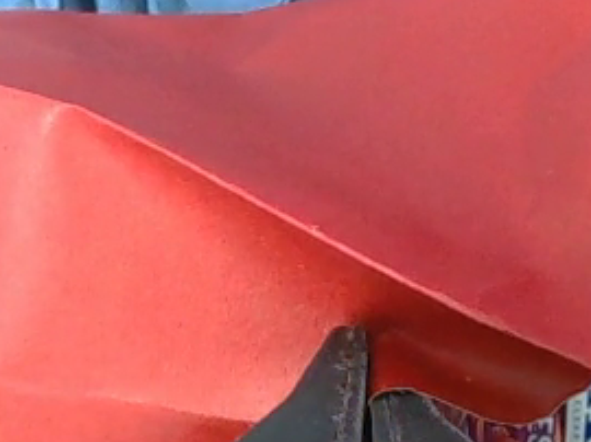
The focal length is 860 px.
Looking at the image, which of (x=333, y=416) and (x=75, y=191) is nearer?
(x=333, y=416)

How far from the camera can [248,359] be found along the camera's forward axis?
0.480 ft

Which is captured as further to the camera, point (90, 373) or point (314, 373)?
point (90, 373)

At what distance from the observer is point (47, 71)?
0.536 ft

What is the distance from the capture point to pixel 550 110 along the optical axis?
0.515 ft

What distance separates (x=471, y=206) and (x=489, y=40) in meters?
0.04

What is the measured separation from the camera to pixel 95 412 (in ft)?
0.51

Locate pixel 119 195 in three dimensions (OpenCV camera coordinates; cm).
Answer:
(-3.0, -0.4, 15.2)

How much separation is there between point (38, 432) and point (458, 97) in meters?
0.10

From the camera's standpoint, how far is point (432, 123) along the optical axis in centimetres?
15.6

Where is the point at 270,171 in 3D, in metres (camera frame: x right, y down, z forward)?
(-0.004, -0.008, 0.144)

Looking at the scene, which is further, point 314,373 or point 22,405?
point 22,405

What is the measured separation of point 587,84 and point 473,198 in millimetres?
36

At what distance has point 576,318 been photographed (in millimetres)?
133

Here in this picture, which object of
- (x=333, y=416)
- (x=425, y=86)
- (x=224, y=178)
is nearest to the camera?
(x=333, y=416)

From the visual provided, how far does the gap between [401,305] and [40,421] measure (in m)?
0.07

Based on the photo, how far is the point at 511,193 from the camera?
0.482 ft

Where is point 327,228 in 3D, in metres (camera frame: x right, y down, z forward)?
(0.005, 0.001, 0.136)

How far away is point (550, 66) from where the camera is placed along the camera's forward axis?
0.535ft

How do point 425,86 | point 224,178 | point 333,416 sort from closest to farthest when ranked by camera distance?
point 333,416 < point 224,178 < point 425,86

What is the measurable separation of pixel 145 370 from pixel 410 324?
0.158 feet

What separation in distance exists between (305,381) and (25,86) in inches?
3.11

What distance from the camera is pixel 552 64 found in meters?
0.16
